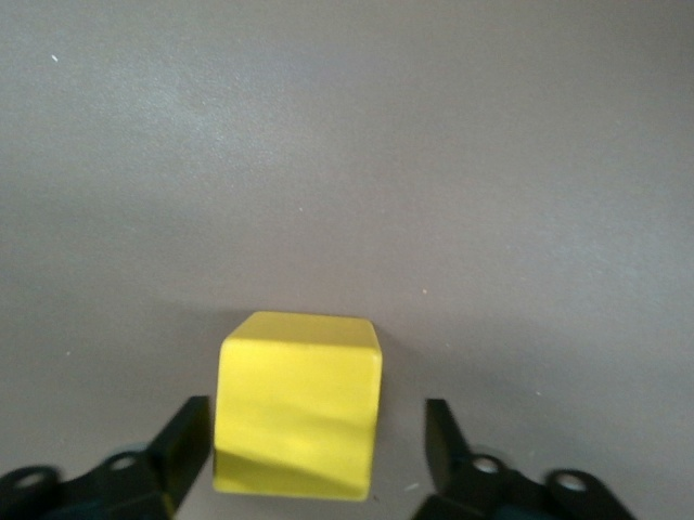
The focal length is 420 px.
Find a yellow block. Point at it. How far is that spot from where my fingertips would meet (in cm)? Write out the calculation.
Where the fingertips would meet: at (322, 414), depth ≈ 16.4 cm
Yellow block: at (299, 374), depth ≈ 13.2 cm
Forward = object depth - fingertip depth = 13.2 - 16.4 = -3.2 cm
Right of the fingertips ≈ -0.5 cm
Down from the fingertips ≈ -2.4 cm
Straight-line distance = √(forward² + right² + down²) = √((-3.2)² + (-0.5)² + (-2.4)²) = 4.0 cm
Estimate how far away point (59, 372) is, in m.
0.18
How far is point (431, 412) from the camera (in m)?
0.14
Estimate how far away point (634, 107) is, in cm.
17.3
